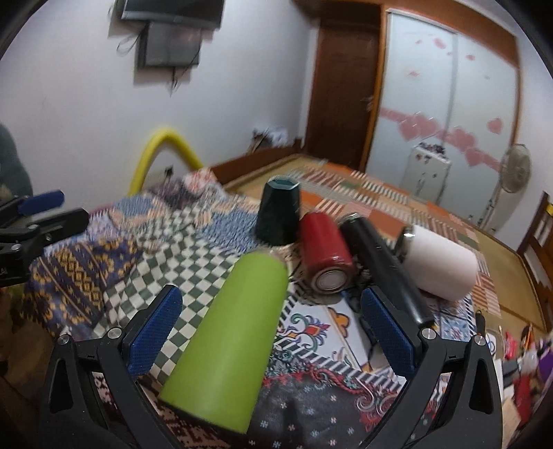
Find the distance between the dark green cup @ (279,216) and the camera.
I'd say 30.7 centimetres.
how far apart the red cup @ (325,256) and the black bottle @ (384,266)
That's roughly 6.9 centimetres.
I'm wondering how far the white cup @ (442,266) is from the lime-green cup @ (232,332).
Just about 26.3 centimetres.
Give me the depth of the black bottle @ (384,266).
Looks like 20.9 centimetres.
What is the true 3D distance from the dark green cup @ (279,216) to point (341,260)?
roughly 12.1 centimetres
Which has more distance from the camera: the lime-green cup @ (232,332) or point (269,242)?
Looks like point (269,242).
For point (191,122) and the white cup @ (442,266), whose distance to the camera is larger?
point (191,122)
